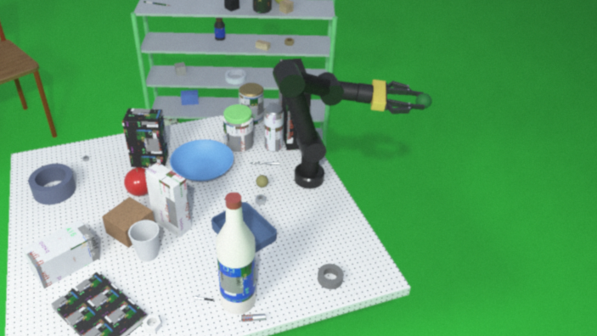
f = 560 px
Q: Under 5.5ft from the camera, the surface at (249, 282)? Yes or no?
A: yes
Q: Report the depth value at the can seen at (273, 127). Report lengths in feet.
A: 5.0
Q: What is the depth value of the jar seen at (238, 128) (feet)?
A: 5.0
